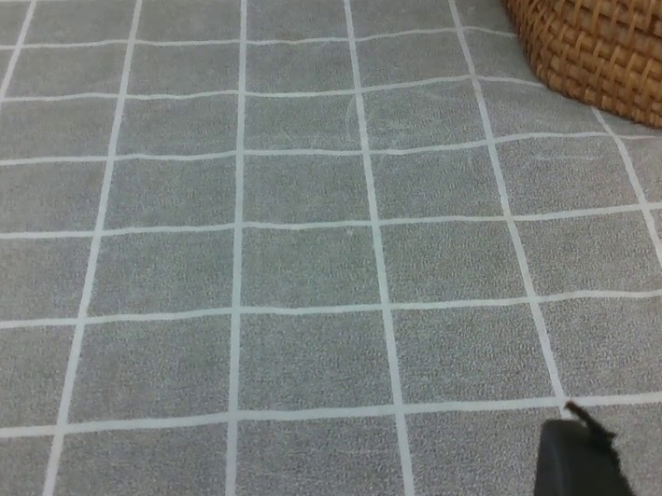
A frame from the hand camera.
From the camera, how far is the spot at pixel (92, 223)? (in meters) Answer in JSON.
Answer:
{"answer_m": 0.289}
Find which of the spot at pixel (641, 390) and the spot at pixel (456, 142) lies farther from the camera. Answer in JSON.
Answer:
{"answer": "spot at pixel (456, 142)"}
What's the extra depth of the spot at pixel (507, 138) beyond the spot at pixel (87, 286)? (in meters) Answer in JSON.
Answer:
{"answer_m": 0.058}
